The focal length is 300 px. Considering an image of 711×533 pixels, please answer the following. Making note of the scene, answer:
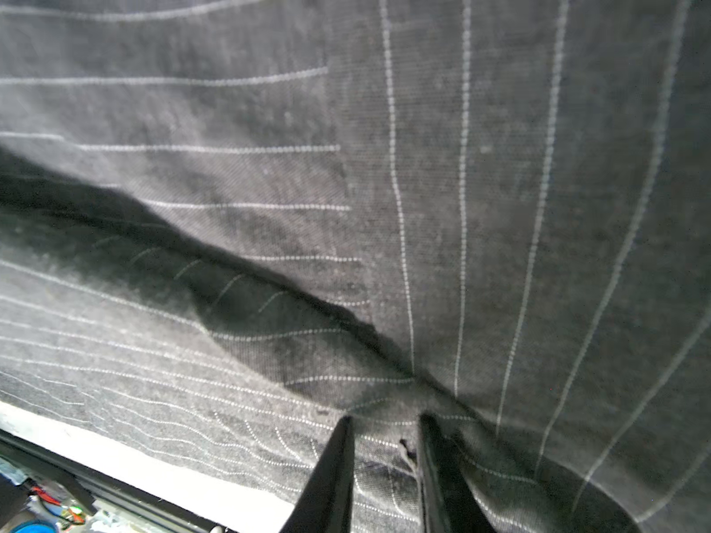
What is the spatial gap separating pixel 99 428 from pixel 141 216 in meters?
0.166

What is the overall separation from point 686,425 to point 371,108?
8.3 centimetres

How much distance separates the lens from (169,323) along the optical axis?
0.087m

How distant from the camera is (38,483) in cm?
32.6

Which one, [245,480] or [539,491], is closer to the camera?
[539,491]

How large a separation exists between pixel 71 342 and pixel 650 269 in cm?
17.3

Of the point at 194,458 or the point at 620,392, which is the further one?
the point at 194,458

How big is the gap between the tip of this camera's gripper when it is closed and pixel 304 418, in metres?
0.024

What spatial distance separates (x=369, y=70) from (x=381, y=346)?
0.058 meters

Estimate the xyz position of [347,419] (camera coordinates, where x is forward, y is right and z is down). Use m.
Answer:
(0.089, -0.002, 0.042)

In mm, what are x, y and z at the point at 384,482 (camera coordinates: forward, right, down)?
(101, 10, 68)

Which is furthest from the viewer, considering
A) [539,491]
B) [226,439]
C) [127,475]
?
[127,475]

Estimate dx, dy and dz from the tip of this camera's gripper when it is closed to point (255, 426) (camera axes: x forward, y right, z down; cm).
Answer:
(2.1, -4.4, 0.6)

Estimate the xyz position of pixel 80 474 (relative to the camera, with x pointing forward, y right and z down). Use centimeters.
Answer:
(30.6, -25.2, 18.0)

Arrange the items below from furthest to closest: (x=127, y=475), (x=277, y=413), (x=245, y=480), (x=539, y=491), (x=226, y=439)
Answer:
(x=127, y=475)
(x=245, y=480)
(x=226, y=439)
(x=277, y=413)
(x=539, y=491)

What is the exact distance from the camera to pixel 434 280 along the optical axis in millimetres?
61

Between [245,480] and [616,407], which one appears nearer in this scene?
[616,407]

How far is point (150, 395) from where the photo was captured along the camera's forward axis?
0.443 feet

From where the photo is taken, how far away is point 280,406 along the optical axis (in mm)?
100

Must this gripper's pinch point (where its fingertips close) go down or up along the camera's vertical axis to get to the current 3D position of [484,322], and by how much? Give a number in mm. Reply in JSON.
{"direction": "up", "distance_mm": 38}

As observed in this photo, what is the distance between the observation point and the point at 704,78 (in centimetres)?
3.3

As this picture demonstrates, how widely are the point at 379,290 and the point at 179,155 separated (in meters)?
0.050

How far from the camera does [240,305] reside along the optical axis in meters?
0.082

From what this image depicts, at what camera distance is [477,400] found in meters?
0.072

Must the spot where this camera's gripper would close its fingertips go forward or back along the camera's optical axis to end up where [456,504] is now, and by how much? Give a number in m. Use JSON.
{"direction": "back", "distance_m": 0.038}

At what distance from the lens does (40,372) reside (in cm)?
16.0

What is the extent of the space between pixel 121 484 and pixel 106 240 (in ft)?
0.973
